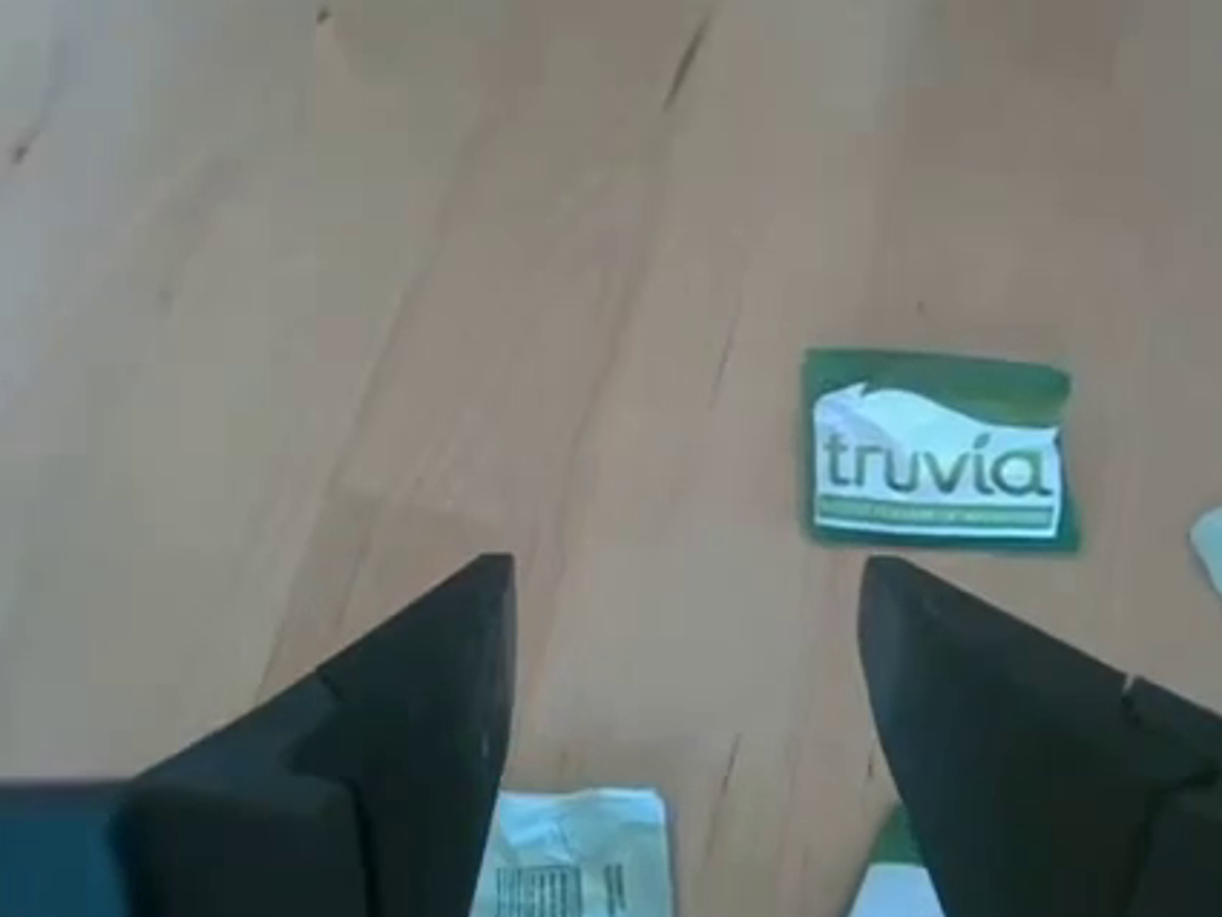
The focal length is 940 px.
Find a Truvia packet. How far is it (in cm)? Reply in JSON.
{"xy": [938, 452], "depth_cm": 17.9}
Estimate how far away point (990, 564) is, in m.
0.17
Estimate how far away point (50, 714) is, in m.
0.16
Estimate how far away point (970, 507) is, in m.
0.18
